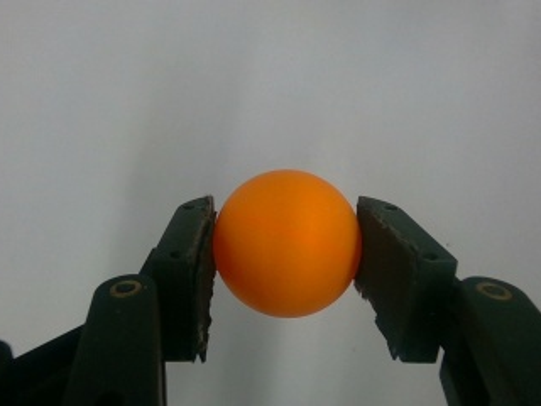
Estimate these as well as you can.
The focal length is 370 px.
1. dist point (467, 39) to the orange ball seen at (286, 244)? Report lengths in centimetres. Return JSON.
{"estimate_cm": 20.4}
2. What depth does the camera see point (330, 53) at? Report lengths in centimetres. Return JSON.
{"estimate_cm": 22.5}
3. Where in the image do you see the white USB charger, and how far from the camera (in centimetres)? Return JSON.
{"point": null, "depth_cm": null}
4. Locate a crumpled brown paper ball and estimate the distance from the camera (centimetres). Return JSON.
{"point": null, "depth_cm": null}
